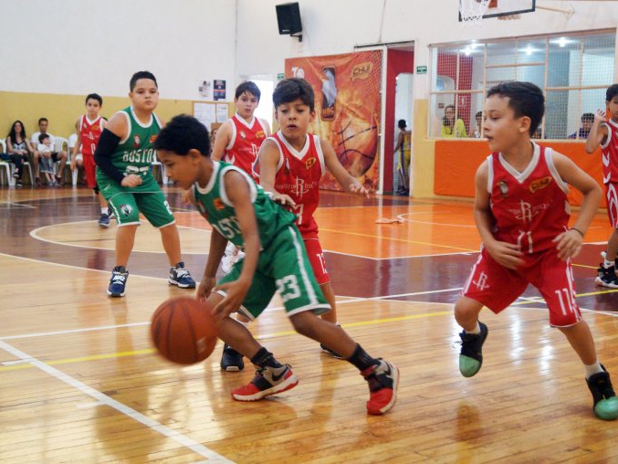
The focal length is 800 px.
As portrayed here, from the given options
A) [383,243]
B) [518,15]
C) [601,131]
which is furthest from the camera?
[518,15]

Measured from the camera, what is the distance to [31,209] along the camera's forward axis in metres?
13.3

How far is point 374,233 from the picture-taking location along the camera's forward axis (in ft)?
35.6

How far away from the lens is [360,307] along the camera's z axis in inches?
236

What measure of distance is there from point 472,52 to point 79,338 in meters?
13.7

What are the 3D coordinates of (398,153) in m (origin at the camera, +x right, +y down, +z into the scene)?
(2.14, -1.87, 19.23)

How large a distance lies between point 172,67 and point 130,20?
1.61m

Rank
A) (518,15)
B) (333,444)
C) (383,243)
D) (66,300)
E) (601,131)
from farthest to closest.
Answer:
(518,15), (383,243), (601,131), (66,300), (333,444)

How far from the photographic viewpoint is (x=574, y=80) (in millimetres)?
15488

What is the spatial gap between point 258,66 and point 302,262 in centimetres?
1900

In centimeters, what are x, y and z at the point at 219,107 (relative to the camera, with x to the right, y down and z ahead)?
(-249, -347, 2243)

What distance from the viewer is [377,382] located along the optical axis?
3615 mm

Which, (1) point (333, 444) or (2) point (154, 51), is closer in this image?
(1) point (333, 444)

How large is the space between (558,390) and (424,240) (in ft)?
20.7

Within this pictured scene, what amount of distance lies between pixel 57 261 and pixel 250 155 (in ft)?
8.38

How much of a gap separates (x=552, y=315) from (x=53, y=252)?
6329 mm

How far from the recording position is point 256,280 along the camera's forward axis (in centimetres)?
377

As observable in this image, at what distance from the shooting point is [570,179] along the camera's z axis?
3.63m

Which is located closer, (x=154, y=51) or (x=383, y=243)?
(x=383, y=243)

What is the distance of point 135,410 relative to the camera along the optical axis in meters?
3.55

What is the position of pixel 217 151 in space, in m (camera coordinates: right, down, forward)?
(-0.73, -0.65, 6.45)

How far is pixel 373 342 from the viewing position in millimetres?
4872

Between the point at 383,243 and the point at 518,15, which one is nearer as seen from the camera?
the point at 383,243
